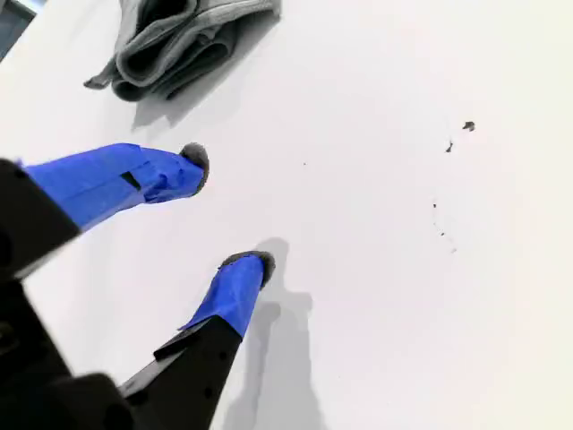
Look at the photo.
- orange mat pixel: not in frame
